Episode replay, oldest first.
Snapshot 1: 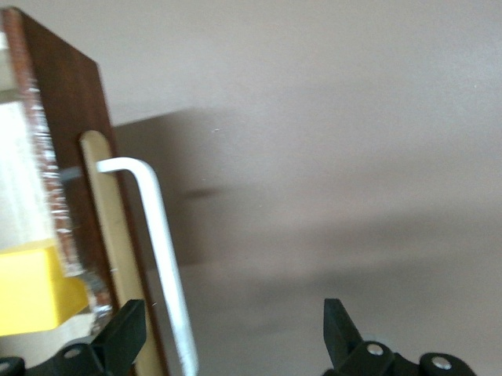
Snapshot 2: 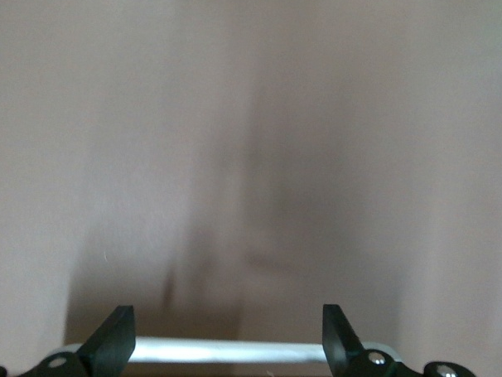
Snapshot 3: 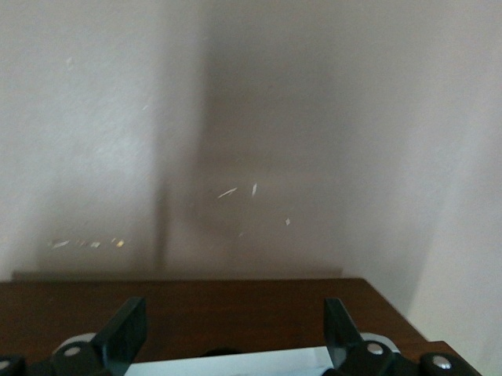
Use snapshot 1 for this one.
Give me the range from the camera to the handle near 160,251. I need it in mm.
The handle near 160,251 is at a depth of 186 mm.

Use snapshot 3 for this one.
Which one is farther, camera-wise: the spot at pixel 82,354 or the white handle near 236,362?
Between the spot at pixel 82,354 and the white handle near 236,362, the more distant from the lens is the white handle near 236,362.

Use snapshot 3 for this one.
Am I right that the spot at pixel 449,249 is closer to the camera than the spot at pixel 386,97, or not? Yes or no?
no

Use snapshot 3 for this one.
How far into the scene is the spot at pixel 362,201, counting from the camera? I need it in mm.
From where the picture was taken, the spot at pixel 362,201 is about 305 mm away.

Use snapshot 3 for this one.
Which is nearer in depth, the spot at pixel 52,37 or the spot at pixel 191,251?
From the camera's viewpoint, the closer of the spot at pixel 52,37 and the spot at pixel 191,251 is the spot at pixel 52,37.

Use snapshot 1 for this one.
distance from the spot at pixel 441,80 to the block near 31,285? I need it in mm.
From the spot at pixel 441,80 to the block near 31,285 it is 395 mm.

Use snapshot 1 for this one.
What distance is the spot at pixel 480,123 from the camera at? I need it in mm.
The camera depth at the spot at pixel 480,123 is 314 mm.

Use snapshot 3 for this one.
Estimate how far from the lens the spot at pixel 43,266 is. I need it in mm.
The camera depth at the spot at pixel 43,266 is 248 mm.

